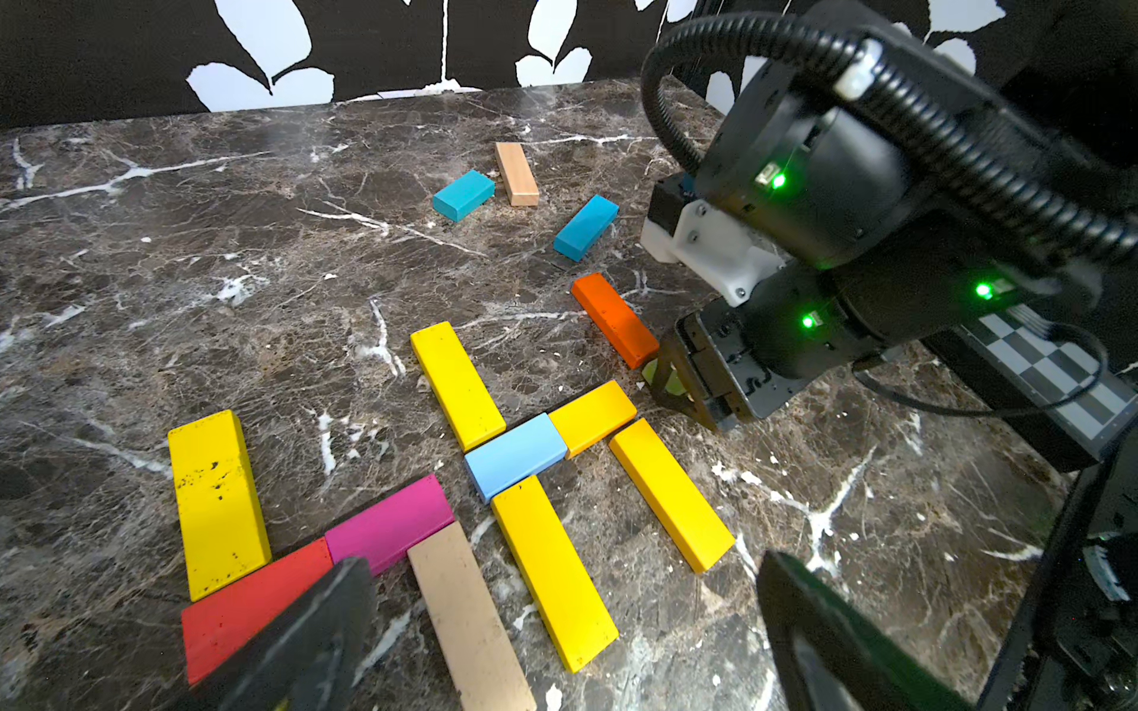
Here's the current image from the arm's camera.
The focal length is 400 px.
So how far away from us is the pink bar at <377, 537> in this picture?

About 21.1 cm.

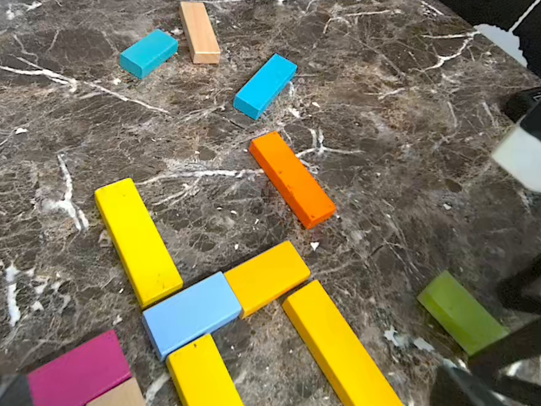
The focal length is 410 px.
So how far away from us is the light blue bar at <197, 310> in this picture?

About 27.1 cm.

